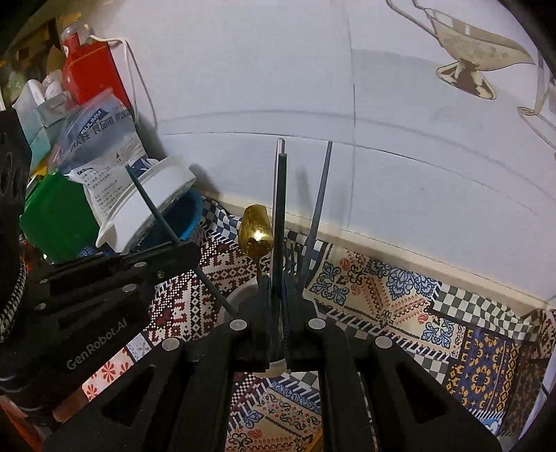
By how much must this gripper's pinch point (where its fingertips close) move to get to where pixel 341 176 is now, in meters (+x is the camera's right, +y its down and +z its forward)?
(0.076, -0.096, 0.096)

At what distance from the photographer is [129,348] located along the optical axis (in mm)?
253

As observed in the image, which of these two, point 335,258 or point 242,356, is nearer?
point 242,356

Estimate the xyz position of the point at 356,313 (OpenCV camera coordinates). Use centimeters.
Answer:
(10.7, 10.7, 24.4)

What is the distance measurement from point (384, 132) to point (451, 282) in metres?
0.218

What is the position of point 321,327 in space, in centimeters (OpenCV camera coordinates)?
(2.0, 3.9, 7.8)

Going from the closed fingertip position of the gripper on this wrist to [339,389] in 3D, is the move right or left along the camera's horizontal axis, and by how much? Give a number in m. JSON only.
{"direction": "right", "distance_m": 0.018}

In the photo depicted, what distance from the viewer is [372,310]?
0.794ft

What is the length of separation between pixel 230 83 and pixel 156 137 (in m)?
0.247

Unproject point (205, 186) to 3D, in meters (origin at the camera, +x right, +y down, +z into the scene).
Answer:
(-0.131, -0.085, 0.400)

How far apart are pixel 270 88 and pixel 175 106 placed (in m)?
0.177

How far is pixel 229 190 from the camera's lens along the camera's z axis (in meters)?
0.365

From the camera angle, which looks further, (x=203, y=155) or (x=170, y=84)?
(x=203, y=155)

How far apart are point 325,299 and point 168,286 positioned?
0.829 feet

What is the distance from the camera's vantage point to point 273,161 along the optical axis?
26.2 centimetres

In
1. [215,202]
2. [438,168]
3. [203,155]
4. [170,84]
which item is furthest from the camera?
[215,202]

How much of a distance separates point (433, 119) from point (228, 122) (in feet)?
0.767

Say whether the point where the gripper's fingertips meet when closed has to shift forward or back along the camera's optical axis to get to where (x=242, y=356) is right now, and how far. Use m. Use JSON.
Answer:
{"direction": "back", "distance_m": 0.063}

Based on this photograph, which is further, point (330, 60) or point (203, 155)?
point (203, 155)

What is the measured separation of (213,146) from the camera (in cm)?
29.8

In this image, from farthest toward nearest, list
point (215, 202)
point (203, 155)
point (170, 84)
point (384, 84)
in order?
1. point (215, 202)
2. point (203, 155)
3. point (170, 84)
4. point (384, 84)

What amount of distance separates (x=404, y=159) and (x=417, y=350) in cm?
22.6

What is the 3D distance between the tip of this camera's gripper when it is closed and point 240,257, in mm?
216

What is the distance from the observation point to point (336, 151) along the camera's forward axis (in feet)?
0.673

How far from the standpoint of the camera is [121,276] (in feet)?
0.275

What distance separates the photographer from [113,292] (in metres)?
0.069

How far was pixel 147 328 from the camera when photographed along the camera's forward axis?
0.276 meters
